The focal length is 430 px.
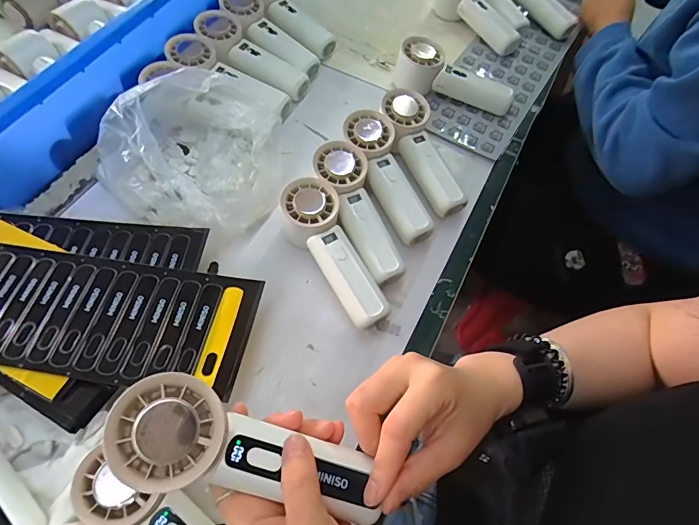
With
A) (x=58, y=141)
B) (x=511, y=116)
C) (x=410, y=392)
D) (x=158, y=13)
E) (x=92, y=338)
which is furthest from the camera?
(x=511, y=116)

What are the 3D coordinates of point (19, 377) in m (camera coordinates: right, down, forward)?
(-0.260, 0.090, 0.337)

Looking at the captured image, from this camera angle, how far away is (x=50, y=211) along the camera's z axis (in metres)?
0.464

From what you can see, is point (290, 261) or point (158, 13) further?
point (158, 13)

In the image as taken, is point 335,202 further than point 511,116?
No

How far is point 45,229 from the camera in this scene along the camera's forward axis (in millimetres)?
419

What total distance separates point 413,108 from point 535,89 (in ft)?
0.816

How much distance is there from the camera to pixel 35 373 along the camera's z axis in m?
0.338

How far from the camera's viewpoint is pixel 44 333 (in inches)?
13.98

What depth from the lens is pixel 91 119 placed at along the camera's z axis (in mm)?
507

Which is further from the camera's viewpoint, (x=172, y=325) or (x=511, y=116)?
(x=511, y=116)

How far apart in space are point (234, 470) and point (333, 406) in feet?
0.505

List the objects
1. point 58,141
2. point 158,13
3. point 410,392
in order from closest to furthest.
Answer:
point 410,392 → point 58,141 → point 158,13

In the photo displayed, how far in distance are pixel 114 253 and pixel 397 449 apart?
31.6 cm

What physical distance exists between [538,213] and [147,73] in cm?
58.1

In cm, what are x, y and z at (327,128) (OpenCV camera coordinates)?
(-2.8, -17.1, 54.7)

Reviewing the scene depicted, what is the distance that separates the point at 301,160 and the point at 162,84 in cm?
16.1

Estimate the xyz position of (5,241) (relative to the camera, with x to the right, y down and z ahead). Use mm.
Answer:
(-325, -20, 404)

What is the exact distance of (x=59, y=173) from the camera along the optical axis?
0.492 metres

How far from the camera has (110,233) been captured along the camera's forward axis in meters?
0.416

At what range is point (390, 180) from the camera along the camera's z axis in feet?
1.513

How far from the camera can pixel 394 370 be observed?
0.863 ft

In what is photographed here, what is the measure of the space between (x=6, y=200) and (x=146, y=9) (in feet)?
0.896
